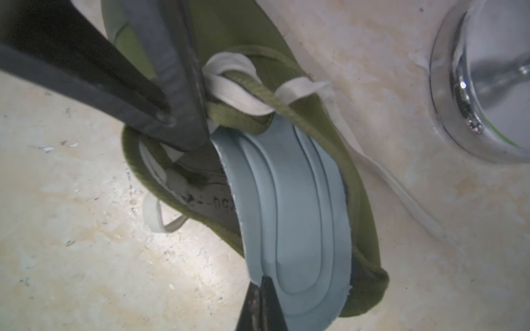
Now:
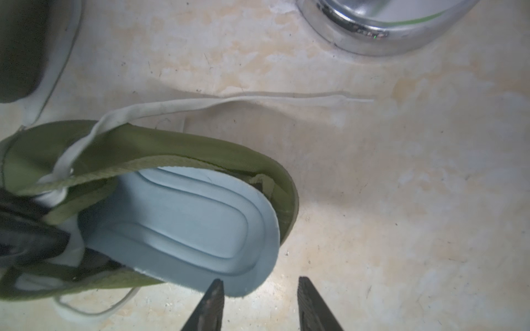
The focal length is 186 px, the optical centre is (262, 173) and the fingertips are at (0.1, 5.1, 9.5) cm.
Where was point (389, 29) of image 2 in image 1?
[485, 128]
